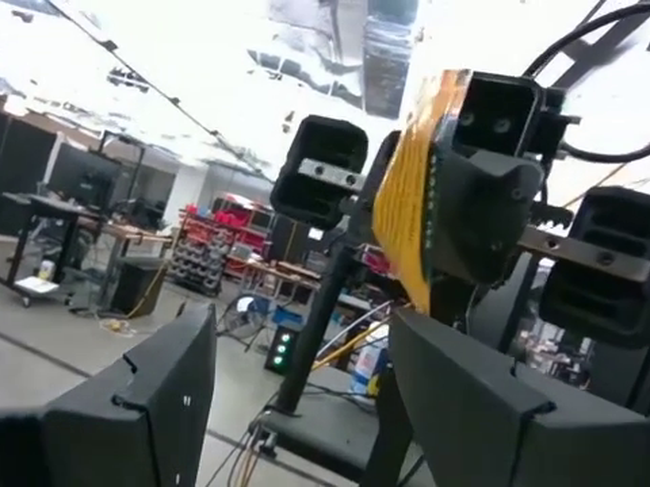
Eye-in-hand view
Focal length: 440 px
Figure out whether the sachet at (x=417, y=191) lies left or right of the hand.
right
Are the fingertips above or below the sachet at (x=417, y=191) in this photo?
below
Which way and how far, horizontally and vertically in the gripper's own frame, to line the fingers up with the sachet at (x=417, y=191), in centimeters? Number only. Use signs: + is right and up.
[3.3, 2.7]
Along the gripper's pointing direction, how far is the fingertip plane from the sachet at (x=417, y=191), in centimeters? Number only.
2.9
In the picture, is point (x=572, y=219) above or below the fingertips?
above
